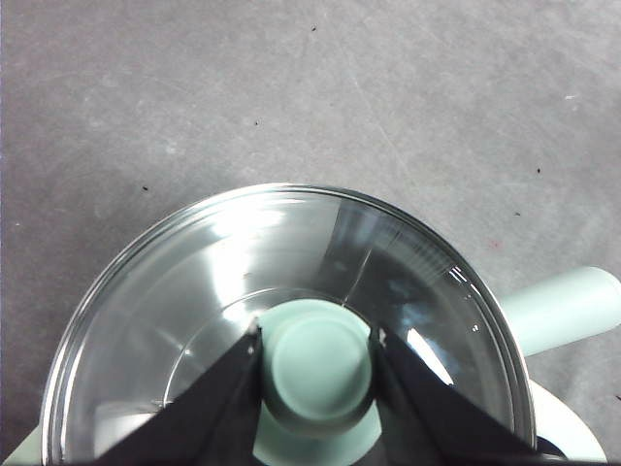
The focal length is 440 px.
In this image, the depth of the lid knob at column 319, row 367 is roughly 10.6 centimetres.
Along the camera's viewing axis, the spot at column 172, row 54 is 38.6 centimetres out.
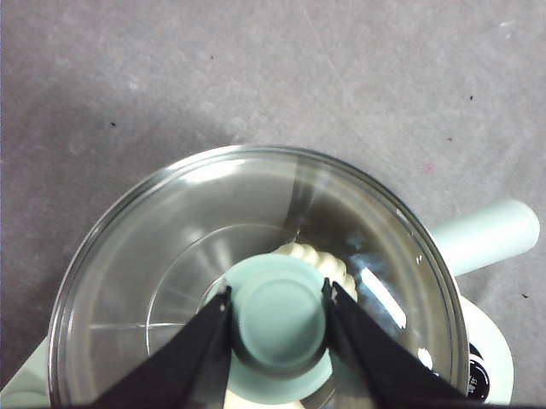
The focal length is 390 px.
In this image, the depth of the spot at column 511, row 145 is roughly 36.5 centimetres.
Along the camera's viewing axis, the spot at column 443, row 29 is 39.0 centimetres out.
